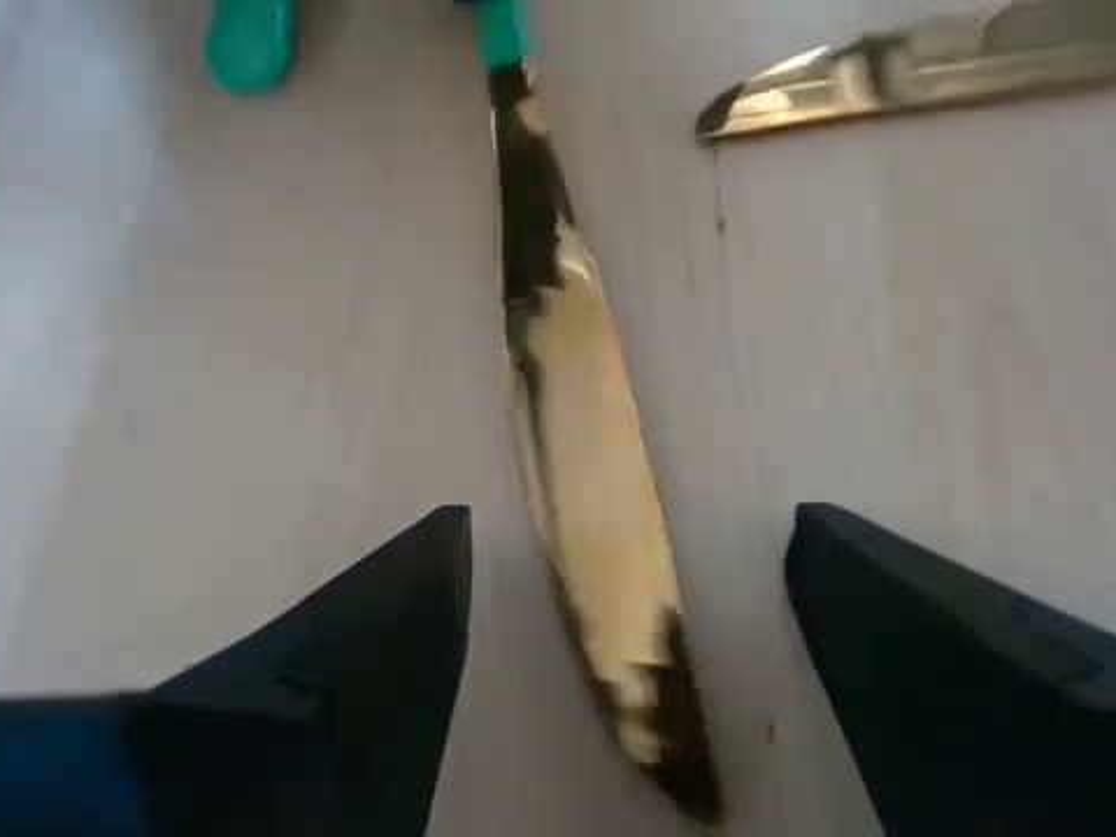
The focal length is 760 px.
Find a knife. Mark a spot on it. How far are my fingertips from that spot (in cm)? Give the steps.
Where the fingertips would meet: pixel (638, 547), depth ≈ 10.9 cm
Knife: pixel (577, 428), depth ≈ 10.8 cm
Ahead = object depth − fingertip depth = 10.8 − 10.9 = -0.1 cm
Right of the fingertips ≈ -0.9 cm
Down from the fingertips ≈ -1.7 cm
Total distance = √(ahead² + right² + down²) = √((-0.1)² + (-0.9)² + (-1.7)²) = 1.9 cm
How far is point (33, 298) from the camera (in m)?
0.14
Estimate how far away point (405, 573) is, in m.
0.08
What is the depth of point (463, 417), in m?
0.12
